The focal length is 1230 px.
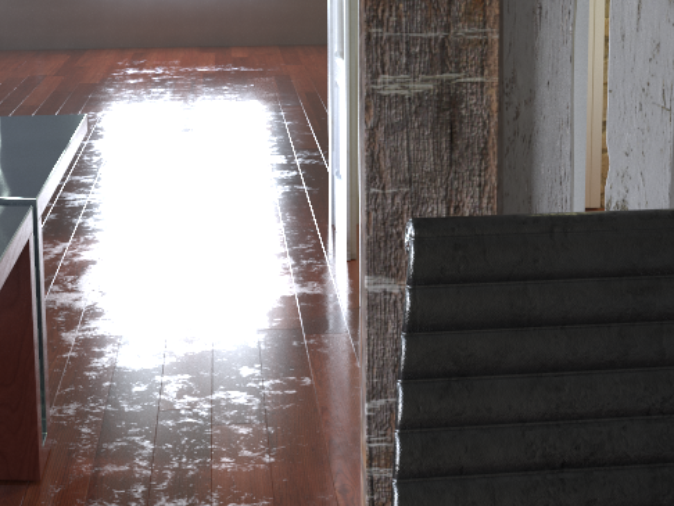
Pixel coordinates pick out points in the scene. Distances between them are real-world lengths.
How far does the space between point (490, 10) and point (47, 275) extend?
3298 mm

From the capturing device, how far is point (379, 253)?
1.65 metres

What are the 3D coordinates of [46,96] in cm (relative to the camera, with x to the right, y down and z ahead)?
(-202, -109, 852)

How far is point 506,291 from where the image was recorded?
1.36m

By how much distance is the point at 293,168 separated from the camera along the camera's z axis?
626 cm

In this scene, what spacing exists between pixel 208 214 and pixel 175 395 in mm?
1974

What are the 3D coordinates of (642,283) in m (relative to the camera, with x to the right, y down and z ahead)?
(0.34, 0.03, 1.38)

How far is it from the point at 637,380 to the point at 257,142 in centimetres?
563

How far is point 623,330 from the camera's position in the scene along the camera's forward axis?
4.54 ft

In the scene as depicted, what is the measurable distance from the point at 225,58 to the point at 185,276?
606cm

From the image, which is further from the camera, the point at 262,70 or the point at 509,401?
the point at 262,70

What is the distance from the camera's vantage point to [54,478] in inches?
120

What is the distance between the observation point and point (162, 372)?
3688 millimetres

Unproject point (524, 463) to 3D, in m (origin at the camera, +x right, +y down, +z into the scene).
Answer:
(0.20, 0.23, 1.37)

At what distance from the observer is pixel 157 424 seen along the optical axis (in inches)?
131

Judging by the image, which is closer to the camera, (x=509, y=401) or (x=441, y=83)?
(x=509, y=401)

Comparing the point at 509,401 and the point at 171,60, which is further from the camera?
the point at 171,60

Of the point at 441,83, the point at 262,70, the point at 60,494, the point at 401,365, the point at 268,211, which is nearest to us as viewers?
the point at 401,365

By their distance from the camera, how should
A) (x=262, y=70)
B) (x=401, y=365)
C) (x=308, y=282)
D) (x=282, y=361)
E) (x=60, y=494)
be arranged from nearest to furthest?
(x=401, y=365), (x=60, y=494), (x=282, y=361), (x=308, y=282), (x=262, y=70)

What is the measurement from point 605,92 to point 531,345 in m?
4.09

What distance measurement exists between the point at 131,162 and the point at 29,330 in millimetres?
3577

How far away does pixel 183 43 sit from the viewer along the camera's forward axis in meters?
11.2

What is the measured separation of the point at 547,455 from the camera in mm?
1377
